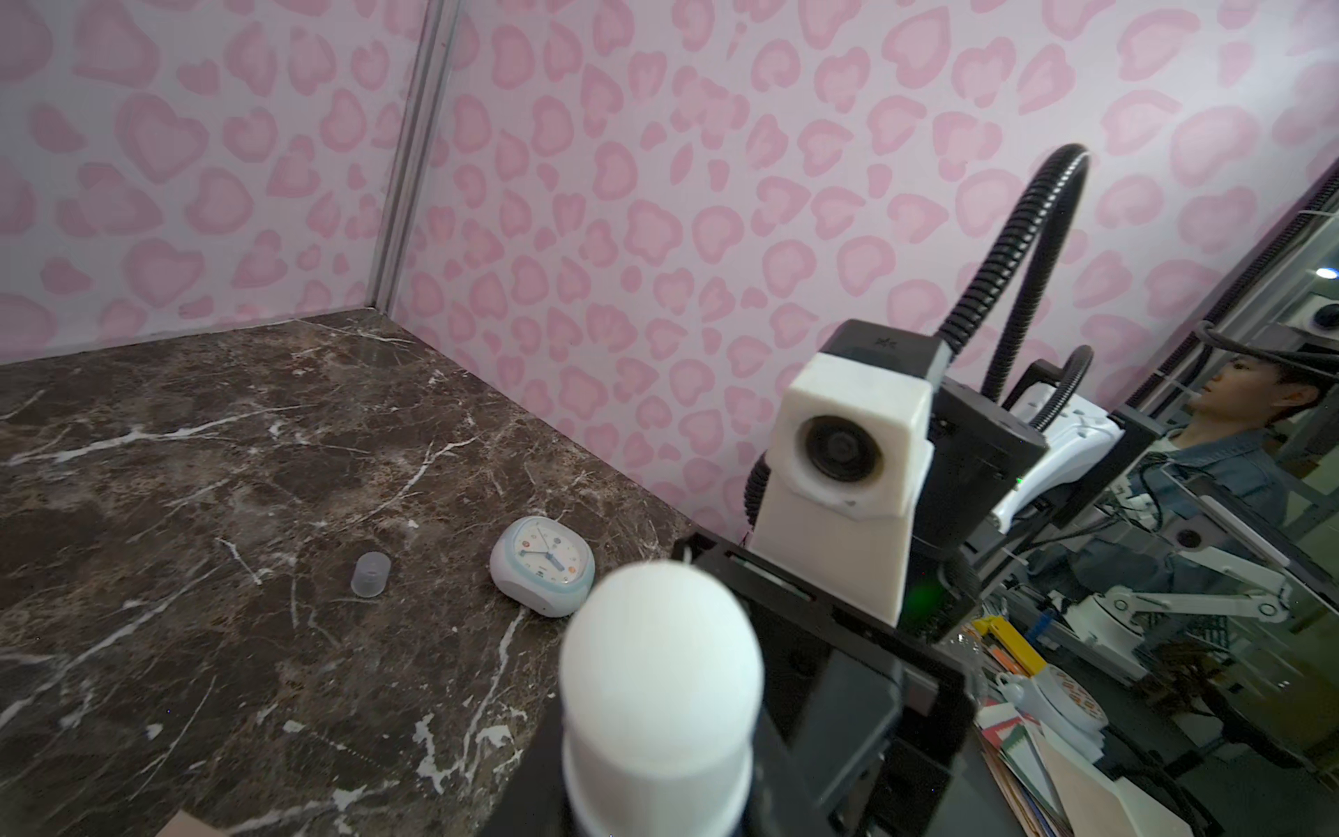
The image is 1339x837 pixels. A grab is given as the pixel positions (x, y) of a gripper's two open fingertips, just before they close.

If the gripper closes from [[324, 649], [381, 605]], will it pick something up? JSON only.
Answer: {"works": false, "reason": "misses"}

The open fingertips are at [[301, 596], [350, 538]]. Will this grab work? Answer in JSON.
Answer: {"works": false, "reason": "misses"}

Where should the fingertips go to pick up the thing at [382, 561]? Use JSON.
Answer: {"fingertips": [[338, 576], [398, 584]]}

